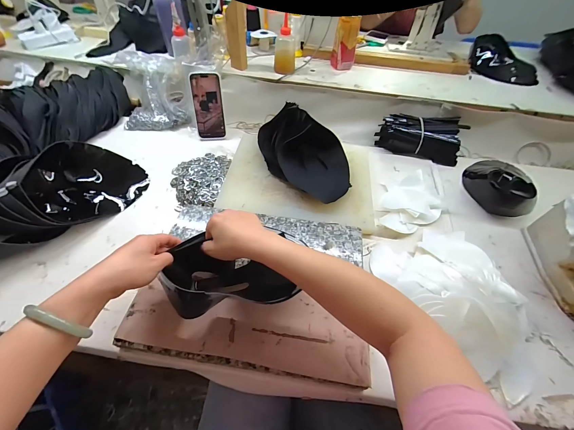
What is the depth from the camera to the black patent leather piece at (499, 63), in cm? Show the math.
Opposite edges: (470, 50), (536, 71)
True size parallel to the image plane ≈ 22.1 cm
Size in the image = √((536 − 470)² + (71 − 50)²) = 69 px
Focal length ≈ 260 px
Distance from the camera = focal length × true size / size in the image = 260 × 22.1 / 69 = 83.3 cm
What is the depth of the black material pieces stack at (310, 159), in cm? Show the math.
Opposite edges: (263, 125), (347, 191)
True size parallel to the image plane ≈ 25.4 cm
Size in the image = √((347 − 263)² + (191 − 125)²) = 107 px
Distance from the camera = focal length × true size / size in the image = 260 × 25.4 / 107 = 61.7 cm
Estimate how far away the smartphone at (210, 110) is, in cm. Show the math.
Opposite edges: (203, 72), (211, 139)
True size parallel to the image plane ≈ 18.2 cm
Size in the image = √((211 − 203)² + (139 − 72)²) = 67 px
Distance from the camera = focal length × true size / size in the image = 260 × 18.2 / 67 = 70.6 cm
